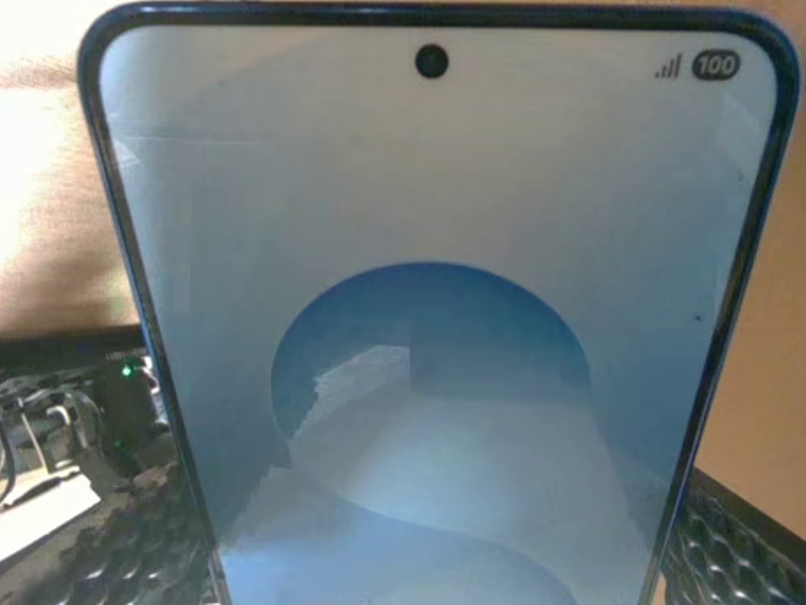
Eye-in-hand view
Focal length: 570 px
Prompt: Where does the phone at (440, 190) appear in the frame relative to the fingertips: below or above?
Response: above

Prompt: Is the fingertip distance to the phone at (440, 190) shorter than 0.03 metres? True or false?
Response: false

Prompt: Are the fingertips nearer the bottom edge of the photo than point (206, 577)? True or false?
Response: false

